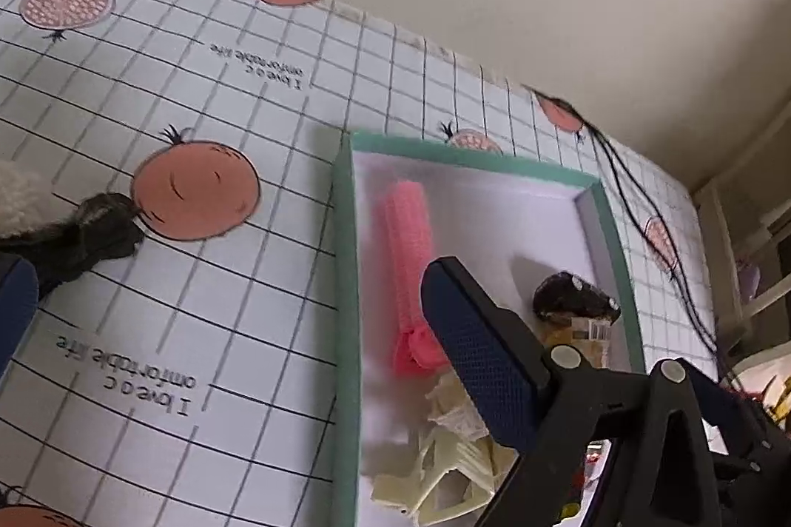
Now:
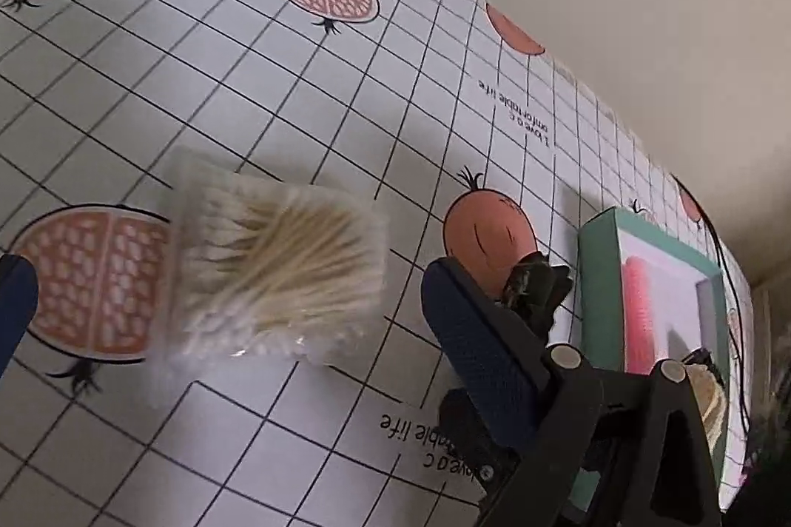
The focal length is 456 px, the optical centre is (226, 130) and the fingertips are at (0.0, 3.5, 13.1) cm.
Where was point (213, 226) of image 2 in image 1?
out of view
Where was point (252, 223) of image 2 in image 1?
out of view
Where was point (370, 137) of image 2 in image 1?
[70, 117]
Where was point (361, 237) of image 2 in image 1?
out of view
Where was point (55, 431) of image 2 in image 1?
out of view
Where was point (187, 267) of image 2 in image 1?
out of view
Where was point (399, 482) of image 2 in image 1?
[79, 398]
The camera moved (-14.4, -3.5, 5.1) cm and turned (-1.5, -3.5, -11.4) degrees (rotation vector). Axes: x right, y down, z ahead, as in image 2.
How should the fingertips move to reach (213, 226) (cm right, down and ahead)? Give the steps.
Match in image 1: out of view, so can't triangulate
Depth by eye: about 14.9 cm
Right of the camera = (x - centre x) * depth / focal length = (213 - 226) * 14.9 / 456 = -0.4 cm
Down from the camera = (y - centre y) * depth / focal length = (226 - 130) * 14.9 / 456 = 3.1 cm
From the fingertips = (right, down, depth) - fingertips = (-0.4, 3.1, 14.9) - (0.0, 3.5, 13.1) = (-0.4, -0.4, 1.8) cm
Between the fingers? no
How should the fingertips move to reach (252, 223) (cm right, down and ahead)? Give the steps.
Match in image 1: out of view, so can't triangulate
Depth by eye: about 15.0 cm
Right of the camera = (x - centre x) * depth / focal length = (252 - 226) * 15.0 / 456 = 0.9 cm
Down from the camera = (y - centre y) * depth / focal length = (223 - 130) * 15.0 / 456 = 3.1 cm
From the fingertips = (right, down, depth) - fingertips = (0.9, 3.1, 15.0) - (0.0, 3.5, 13.1) = (0.9, -0.4, 1.9) cm
Between the fingers? no
